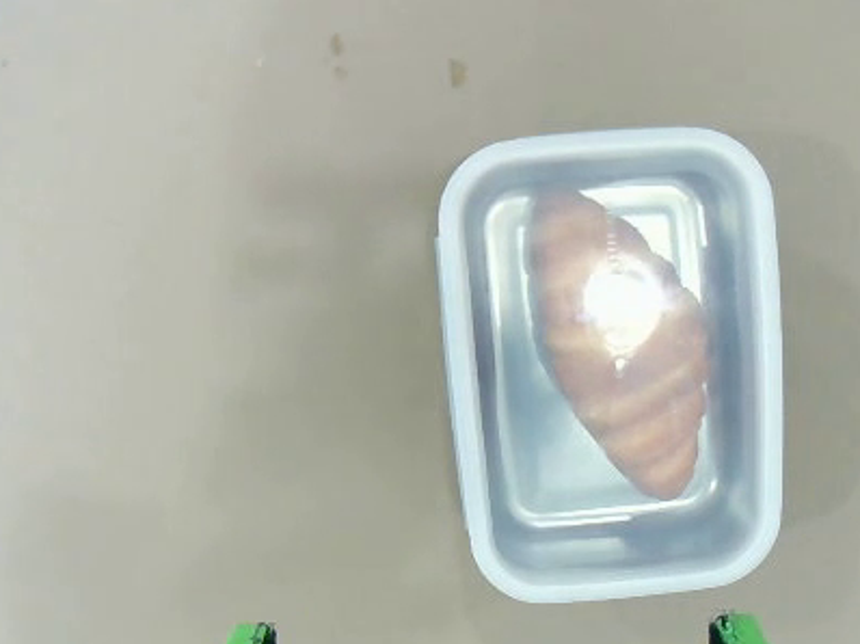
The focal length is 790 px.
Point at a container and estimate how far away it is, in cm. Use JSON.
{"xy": [562, 530], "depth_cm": 38.6}
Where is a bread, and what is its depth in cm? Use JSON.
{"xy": [621, 327], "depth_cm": 31.6}
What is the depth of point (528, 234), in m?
0.35
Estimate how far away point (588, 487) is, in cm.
38.0
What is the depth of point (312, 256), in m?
0.36
